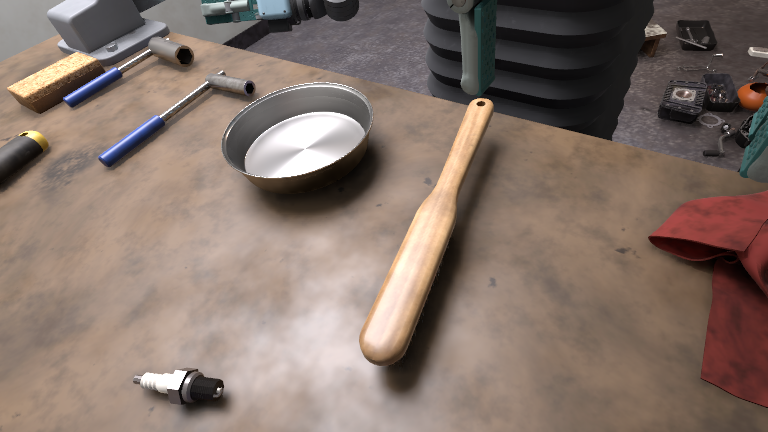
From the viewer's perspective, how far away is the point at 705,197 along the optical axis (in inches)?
13.24

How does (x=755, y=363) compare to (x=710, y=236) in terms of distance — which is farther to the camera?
(x=710, y=236)

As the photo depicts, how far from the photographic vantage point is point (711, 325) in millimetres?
268

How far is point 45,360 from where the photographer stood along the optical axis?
320 mm

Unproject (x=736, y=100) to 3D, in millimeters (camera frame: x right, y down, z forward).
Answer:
(1417, -464, 1699)

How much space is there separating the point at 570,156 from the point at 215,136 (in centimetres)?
38.3

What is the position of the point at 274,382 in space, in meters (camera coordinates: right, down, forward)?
(-0.074, 0.112, 0.284)

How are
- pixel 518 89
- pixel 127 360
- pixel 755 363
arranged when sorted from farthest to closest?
pixel 518 89, pixel 127 360, pixel 755 363

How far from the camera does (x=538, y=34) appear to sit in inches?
22.30

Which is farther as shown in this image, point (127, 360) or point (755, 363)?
point (127, 360)

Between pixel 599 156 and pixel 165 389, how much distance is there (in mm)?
392

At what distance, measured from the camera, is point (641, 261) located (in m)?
0.306

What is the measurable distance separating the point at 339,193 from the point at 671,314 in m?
0.274

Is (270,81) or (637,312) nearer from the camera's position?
(637,312)

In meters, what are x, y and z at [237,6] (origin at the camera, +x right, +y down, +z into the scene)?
(-0.253, -0.361, 0.729)

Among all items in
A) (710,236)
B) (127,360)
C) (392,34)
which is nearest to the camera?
(710,236)

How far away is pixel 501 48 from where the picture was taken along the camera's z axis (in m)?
0.616

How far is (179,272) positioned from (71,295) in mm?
94

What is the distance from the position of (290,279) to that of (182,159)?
22.8 centimetres

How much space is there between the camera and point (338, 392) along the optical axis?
27.3 centimetres

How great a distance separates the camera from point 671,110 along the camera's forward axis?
167.7cm

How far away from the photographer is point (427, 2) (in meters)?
0.650

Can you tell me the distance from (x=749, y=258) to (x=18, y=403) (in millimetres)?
500
